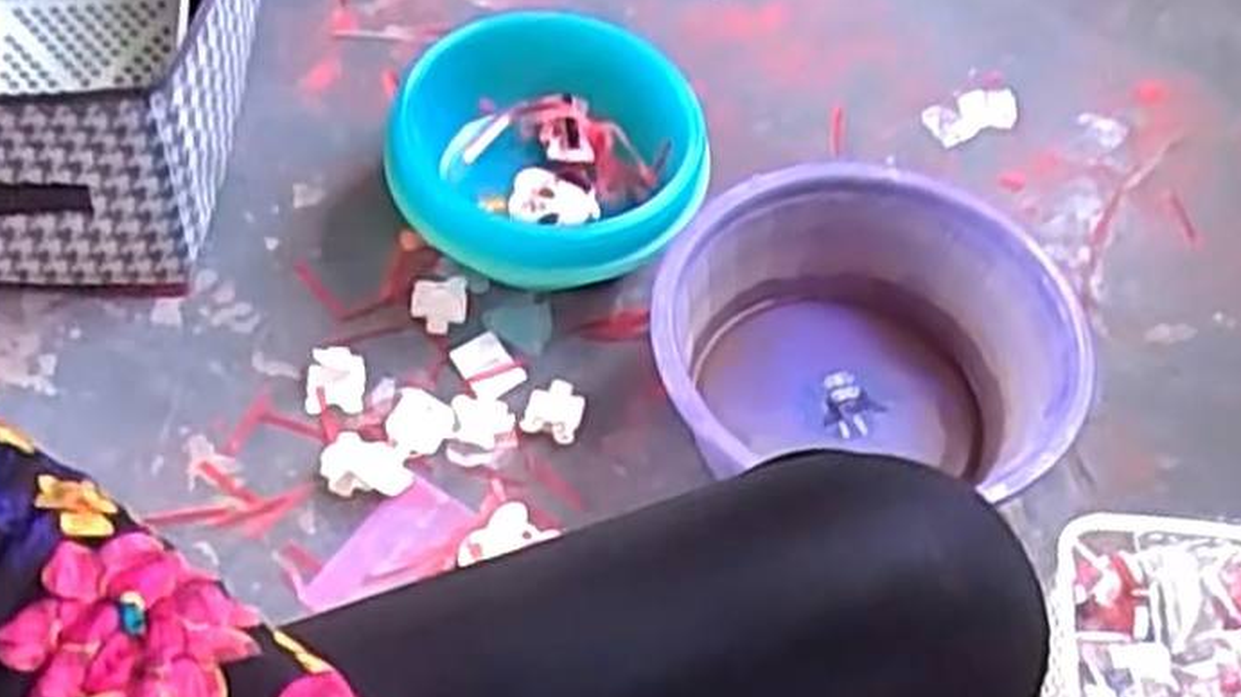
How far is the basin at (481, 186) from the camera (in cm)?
99.2
